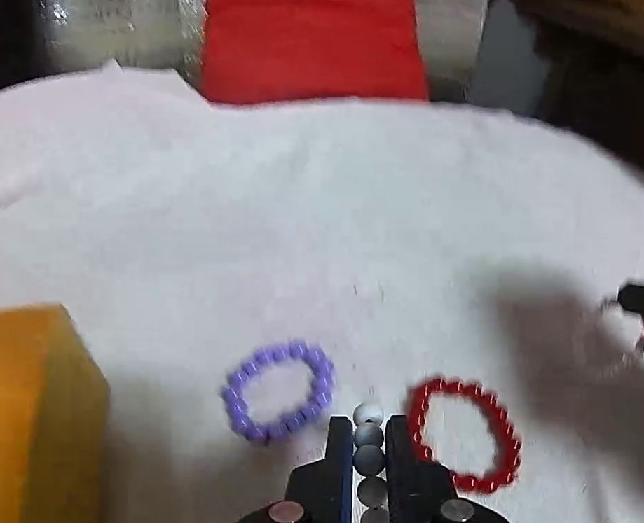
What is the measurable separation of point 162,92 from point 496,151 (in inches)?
16.74

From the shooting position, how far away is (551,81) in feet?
3.143

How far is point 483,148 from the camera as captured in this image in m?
0.490

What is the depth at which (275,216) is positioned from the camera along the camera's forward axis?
0.335 m

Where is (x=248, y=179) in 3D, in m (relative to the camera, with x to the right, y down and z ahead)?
(-0.067, -0.075, 0.385)

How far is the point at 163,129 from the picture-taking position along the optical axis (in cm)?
47.5

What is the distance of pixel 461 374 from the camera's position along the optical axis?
21.9cm

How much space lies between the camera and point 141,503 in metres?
0.161

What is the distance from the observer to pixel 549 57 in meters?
0.916

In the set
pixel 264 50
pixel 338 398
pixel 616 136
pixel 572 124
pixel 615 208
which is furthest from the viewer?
pixel 572 124

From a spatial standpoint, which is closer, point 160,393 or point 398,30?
point 160,393

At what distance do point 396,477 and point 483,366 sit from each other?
160mm

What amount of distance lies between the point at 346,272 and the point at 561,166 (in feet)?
1.220

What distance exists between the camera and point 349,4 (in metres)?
0.696

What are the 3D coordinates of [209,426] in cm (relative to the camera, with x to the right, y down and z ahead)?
(-5.7, 7.9, 19.5)

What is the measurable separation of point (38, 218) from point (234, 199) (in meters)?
0.204

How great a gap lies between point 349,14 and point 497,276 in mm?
621

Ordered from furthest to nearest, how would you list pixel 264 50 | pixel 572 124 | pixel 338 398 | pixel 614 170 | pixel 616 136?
pixel 572 124, pixel 616 136, pixel 264 50, pixel 614 170, pixel 338 398

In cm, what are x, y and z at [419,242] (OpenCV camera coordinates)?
(7.2, -1.5, 31.4)

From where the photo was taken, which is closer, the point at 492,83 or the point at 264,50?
the point at 264,50

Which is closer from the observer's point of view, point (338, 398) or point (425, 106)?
point (338, 398)

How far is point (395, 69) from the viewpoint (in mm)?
710

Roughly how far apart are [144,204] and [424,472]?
340 mm
